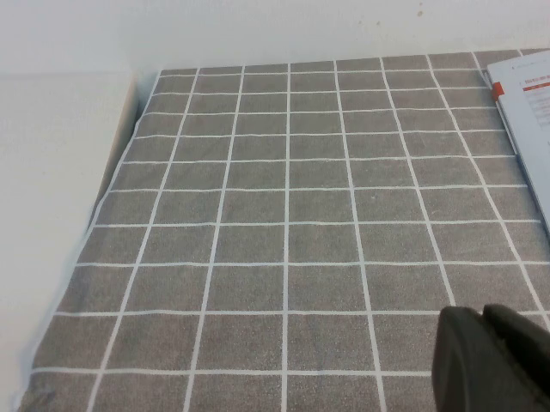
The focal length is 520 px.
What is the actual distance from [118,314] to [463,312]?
0.833ft

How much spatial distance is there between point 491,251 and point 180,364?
0.212 metres

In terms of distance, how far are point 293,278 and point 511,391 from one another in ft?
0.848

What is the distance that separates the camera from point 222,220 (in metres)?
0.381

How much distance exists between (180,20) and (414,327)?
411 millimetres

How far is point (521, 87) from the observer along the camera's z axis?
49.1 cm

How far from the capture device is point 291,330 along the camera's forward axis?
0.303 metres

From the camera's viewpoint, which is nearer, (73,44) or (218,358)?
(218,358)

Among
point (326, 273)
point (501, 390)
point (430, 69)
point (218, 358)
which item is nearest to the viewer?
point (501, 390)

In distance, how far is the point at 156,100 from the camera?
0.532m

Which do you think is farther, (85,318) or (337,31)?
(337,31)

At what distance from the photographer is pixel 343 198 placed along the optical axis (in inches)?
15.55

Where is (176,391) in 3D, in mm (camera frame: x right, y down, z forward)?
(-51, 95, 276)

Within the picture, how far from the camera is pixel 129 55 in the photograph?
0.579 metres

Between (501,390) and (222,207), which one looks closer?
(501,390)

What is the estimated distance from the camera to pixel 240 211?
38.8 centimetres

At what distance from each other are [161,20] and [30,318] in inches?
14.05

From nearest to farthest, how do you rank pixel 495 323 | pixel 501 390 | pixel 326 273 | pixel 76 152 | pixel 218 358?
pixel 501 390, pixel 495 323, pixel 218 358, pixel 326 273, pixel 76 152

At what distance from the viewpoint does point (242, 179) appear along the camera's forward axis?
42.0 centimetres

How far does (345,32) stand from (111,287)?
38.4 centimetres

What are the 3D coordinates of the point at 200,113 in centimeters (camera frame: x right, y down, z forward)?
(-7.0, -9.7, 50.8)

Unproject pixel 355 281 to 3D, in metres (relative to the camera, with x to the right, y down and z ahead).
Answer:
(0.053, 0.043, 0.330)

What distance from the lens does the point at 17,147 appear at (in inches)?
18.65
